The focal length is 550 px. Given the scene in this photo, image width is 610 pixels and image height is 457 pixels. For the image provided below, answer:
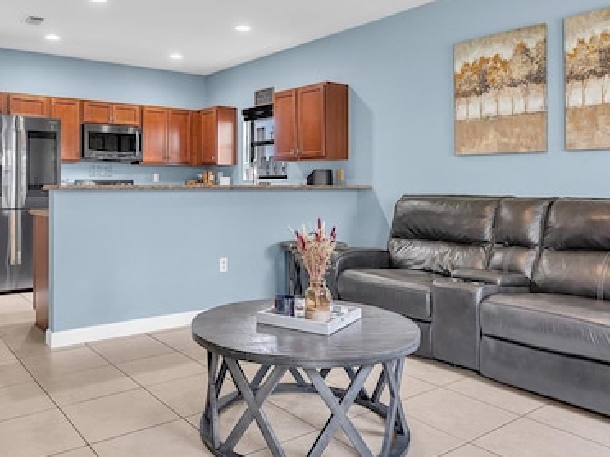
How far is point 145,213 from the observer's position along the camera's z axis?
4009mm

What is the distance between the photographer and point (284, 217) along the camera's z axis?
4875 millimetres

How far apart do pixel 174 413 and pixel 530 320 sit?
1931 mm

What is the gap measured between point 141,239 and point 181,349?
2.90 ft

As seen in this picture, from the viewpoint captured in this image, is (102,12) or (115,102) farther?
(115,102)

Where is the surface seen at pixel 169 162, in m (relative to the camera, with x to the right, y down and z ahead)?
(-1.84, -0.89, 7.20)

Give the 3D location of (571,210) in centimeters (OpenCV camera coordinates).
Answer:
(165, -12, 366)

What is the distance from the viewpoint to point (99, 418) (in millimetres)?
2608

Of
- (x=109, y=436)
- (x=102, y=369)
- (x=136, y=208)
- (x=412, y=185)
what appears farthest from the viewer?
(x=412, y=185)

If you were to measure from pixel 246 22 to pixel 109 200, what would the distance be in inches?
93.3

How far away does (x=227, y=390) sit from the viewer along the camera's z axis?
9.86ft

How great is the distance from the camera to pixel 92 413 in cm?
266

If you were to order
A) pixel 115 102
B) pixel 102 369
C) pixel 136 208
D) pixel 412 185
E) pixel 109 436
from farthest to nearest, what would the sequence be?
1. pixel 115 102
2. pixel 412 185
3. pixel 136 208
4. pixel 102 369
5. pixel 109 436

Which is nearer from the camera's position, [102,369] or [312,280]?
[312,280]

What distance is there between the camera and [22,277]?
5.47 meters

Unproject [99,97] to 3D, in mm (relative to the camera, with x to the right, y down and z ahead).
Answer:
(-2595, -1652, 6534)

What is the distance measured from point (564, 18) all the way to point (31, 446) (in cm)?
418

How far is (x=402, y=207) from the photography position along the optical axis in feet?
15.2

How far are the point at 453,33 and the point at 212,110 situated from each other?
3364 millimetres

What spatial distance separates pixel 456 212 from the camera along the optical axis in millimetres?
4263

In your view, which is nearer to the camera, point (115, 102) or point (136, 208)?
point (136, 208)

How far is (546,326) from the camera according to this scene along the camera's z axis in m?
3.06

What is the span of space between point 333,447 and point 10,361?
7.30ft
